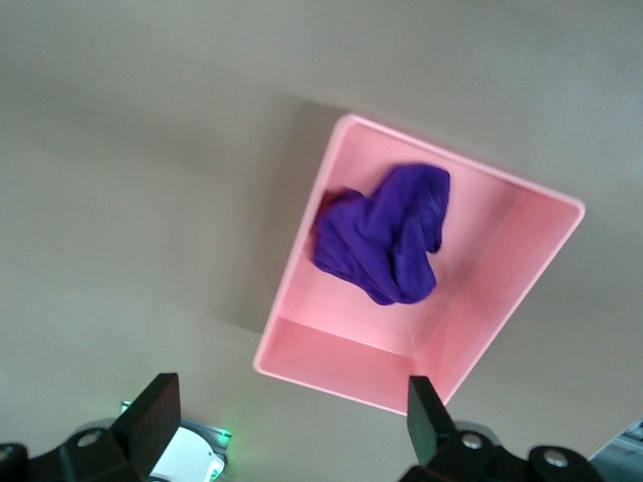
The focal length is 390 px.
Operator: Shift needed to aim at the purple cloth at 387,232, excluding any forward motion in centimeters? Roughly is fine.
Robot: 9cm right, then 4cm up
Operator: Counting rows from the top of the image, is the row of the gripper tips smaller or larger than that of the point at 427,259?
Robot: Larger
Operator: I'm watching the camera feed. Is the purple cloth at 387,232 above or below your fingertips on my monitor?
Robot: Above
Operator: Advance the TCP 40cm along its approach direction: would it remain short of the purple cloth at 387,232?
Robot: Nope
